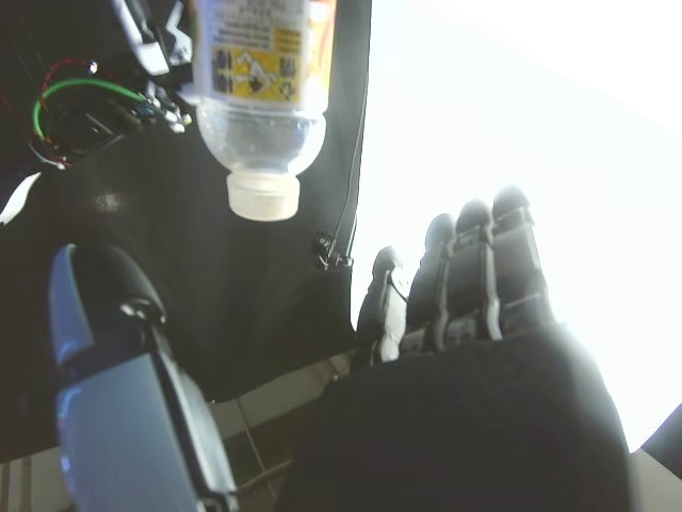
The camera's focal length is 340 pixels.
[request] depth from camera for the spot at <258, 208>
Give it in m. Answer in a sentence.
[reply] The spot at <258, 208> lies at roughly 0.181 metres from the camera.
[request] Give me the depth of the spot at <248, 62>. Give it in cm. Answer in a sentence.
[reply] The distance between the lens and the spot at <248, 62> is 13.3 centimetres.
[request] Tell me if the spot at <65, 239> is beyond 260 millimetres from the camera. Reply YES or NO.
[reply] YES
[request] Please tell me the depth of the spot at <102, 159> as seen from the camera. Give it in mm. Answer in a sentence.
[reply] From the lens, the spot at <102, 159> is about 539 millimetres away.
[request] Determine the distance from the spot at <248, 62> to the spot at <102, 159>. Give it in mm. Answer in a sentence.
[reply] From the spot at <248, 62> to the spot at <102, 159> it is 565 millimetres.
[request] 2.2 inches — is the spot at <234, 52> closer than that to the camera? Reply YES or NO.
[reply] NO
